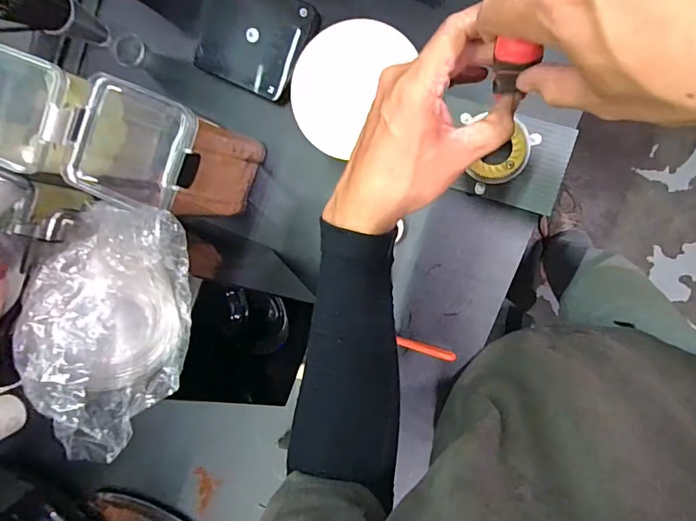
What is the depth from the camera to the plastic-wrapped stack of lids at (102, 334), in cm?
31.9
